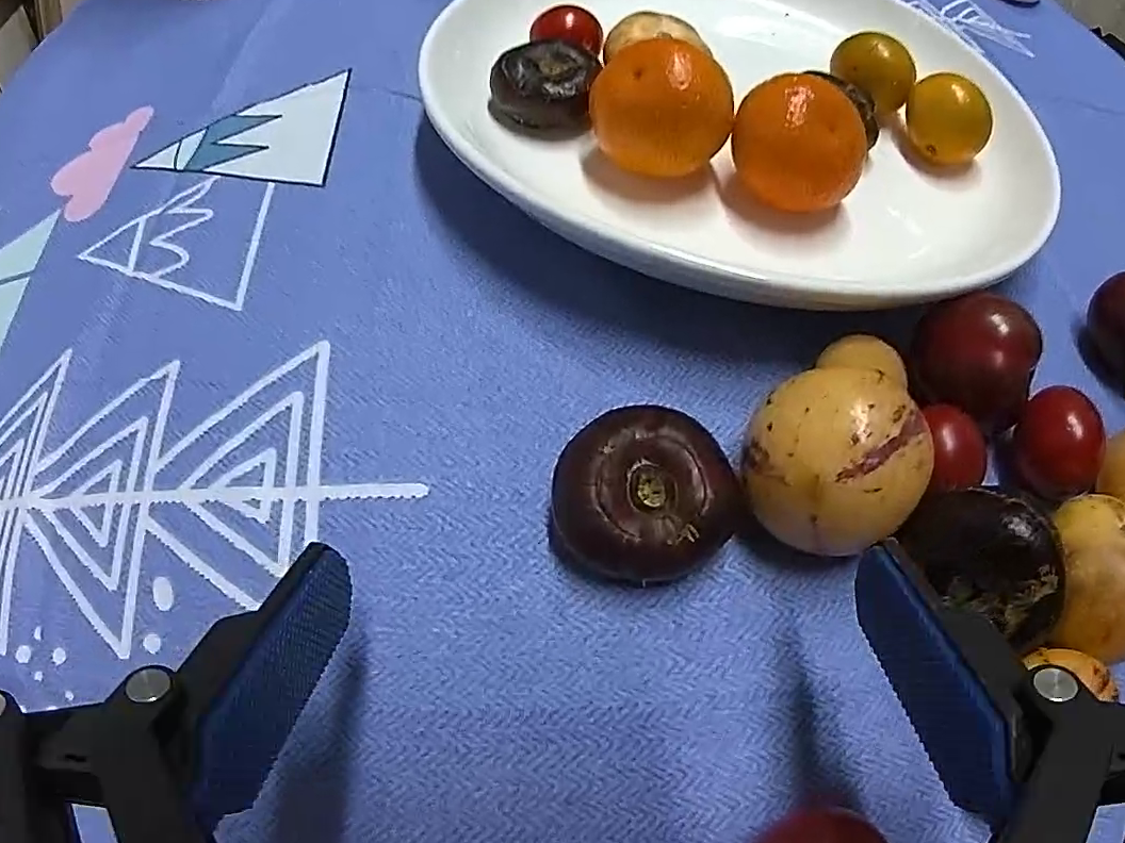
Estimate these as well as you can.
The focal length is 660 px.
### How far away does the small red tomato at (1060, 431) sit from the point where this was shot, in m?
approximately 0.149 metres

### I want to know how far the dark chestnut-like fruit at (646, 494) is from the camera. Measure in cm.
approximately 14.2 centimetres

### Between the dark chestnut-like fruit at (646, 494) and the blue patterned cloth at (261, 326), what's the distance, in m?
approximately 0.132 metres

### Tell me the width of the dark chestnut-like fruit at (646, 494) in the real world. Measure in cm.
approximately 4.3 centimetres

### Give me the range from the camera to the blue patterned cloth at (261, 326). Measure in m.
approximately 0.186 metres

